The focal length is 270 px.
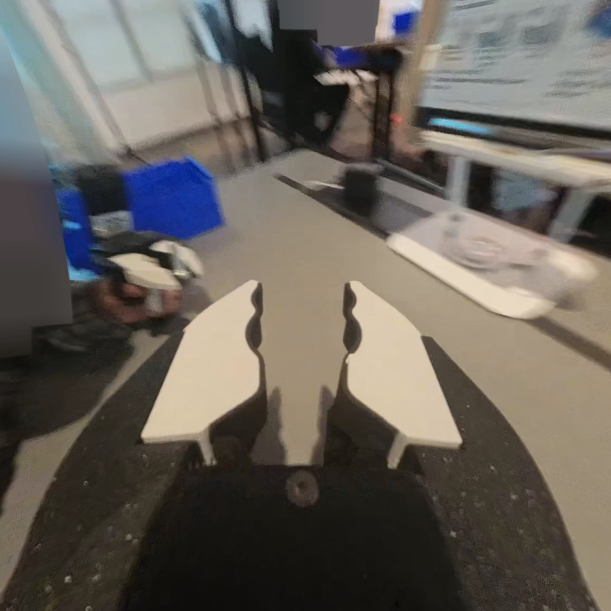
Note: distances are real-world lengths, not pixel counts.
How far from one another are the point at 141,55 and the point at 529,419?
5.389 m

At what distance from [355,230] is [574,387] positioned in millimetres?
366

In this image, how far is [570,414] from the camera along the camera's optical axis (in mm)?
253

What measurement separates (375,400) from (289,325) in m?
0.302

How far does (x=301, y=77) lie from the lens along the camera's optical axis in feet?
6.765

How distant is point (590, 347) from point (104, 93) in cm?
530.2

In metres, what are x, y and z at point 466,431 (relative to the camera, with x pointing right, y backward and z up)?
(0.038, -0.064, -0.030)

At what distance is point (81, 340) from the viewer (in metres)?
0.363

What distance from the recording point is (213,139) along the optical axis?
388.2 cm

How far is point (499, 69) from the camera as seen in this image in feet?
0.867

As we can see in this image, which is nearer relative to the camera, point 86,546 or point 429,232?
point 86,546

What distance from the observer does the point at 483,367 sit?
294 millimetres

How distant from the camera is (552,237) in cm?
32.9

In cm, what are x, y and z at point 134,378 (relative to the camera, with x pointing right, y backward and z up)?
(-4.7, -7.5, -2.0)

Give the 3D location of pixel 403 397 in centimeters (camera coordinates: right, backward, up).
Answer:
(2.6, -7.1, -2.4)

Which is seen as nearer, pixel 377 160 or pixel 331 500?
pixel 331 500

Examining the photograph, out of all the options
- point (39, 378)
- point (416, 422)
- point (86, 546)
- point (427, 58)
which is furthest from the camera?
point (39, 378)

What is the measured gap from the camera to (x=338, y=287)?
40.7 centimetres

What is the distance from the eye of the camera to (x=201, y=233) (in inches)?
22.46

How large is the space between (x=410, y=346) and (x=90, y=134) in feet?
16.179

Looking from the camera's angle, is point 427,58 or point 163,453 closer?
point 163,453

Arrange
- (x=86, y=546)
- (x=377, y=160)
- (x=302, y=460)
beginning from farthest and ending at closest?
(x=377, y=160), (x=302, y=460), (x=86, y=546)

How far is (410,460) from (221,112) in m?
5.510
